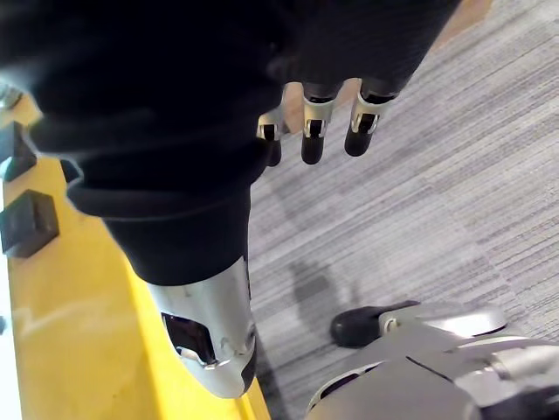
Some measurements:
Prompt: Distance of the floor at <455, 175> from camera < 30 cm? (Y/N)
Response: N

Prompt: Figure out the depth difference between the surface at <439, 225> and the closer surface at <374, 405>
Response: Along the optical axis, the surface at <439, 225> is offset behind the surface at <374, 405> by 39 cm.

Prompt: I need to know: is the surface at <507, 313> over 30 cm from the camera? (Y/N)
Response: Y

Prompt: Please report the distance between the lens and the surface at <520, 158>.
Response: The estimated depth of the surface at <520, 158> from the camera is 54 cm.

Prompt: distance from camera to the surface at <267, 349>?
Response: The distance between the lens and the surface at <267, 349> is 60 cm.

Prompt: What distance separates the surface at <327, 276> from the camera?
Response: The camera's distance to the surface at <327, 276> comes out to 60 cm.

